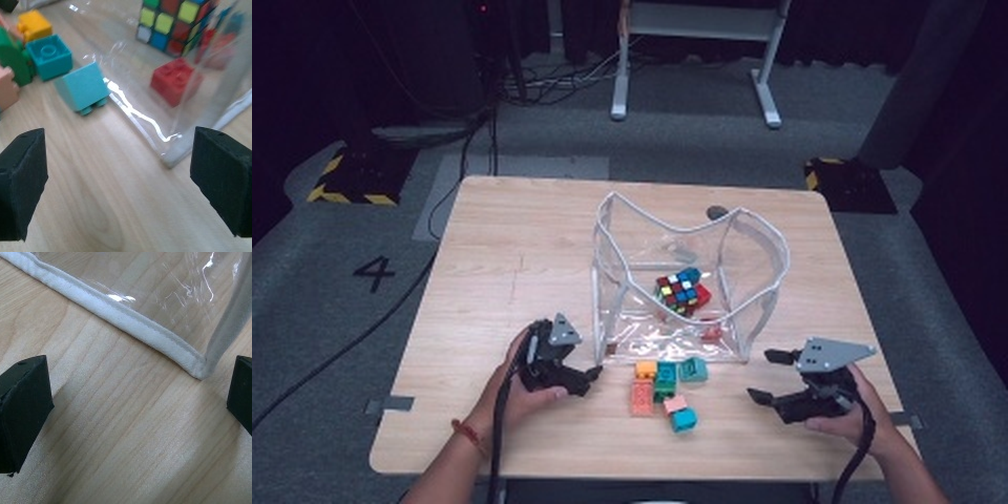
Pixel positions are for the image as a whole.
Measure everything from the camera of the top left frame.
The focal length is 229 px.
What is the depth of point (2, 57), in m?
0.172
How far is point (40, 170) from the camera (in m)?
0.090
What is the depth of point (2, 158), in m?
0.073
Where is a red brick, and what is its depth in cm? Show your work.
Pixel: (175, 79)
Opposite edges: (159, 93), (188, 65)
Size in the image = √((188 - 159)² + (93 - 65)²) = 40 px
Real size ≈ 3.5 cm
Distance = focal length × real size / size in the image = 229 × 3.5 / 40 = 20.0 cm
